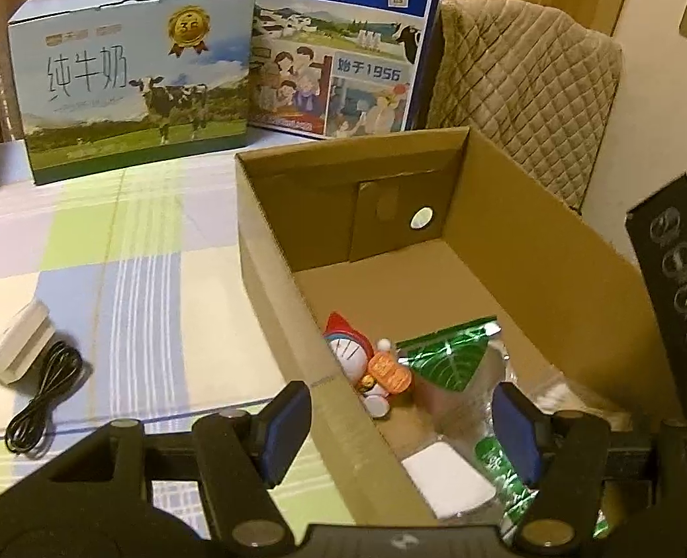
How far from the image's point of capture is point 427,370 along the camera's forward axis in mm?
347

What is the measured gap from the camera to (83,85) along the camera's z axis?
447 millimetres

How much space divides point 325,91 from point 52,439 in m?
0.477

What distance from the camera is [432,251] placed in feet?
1.584

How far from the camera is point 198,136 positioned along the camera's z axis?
0.555 meters

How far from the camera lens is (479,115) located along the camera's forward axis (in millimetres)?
707

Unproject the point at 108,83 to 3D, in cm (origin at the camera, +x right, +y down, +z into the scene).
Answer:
(-25.8, -20.6, 46.1)

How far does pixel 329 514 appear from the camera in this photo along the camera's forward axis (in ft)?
0.947

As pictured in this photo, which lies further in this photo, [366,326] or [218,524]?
[366,326]

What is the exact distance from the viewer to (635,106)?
743 mm

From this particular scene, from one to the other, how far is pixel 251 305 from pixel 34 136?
1.075 ft

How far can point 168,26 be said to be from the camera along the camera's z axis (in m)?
0.446

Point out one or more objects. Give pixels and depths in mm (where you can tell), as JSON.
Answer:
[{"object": "Doraemon toy", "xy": [361, 359], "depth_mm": 335}, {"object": "quilted chair", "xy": [536, 71], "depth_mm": 695}, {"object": "green packet", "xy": [450, 359], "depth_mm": 347}, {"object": "open cardboard box", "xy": [549, 249], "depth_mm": 360}, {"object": "white charger", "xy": [20, 342], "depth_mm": 295}, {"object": "black cable", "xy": [46, 395]}]

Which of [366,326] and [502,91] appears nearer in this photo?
[366,326]

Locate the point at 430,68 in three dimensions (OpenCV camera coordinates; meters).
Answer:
(0.114, -0.291, 0.632)

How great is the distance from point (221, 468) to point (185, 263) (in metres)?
0.382

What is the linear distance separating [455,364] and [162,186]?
1.214ft

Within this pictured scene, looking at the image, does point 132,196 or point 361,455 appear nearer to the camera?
point 361,455
